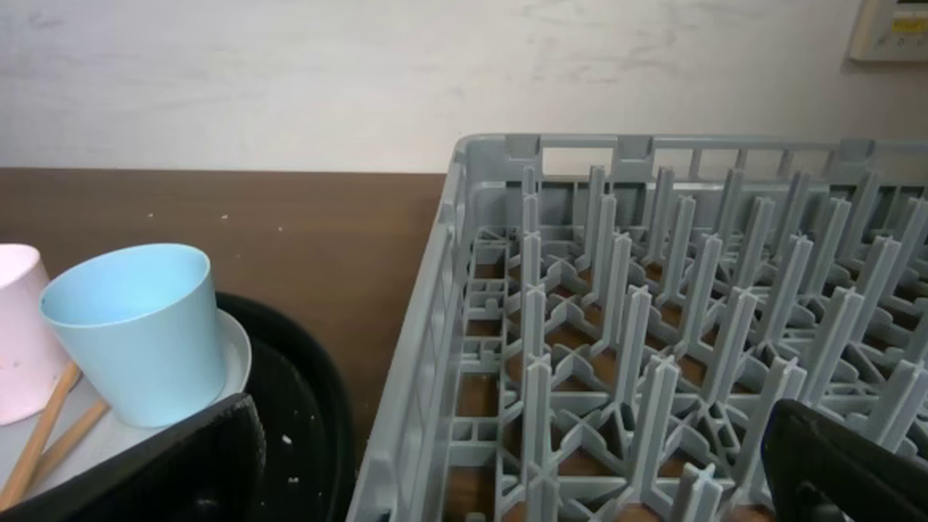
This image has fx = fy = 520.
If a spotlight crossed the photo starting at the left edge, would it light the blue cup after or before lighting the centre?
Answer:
before
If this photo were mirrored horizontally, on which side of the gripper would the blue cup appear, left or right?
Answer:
right
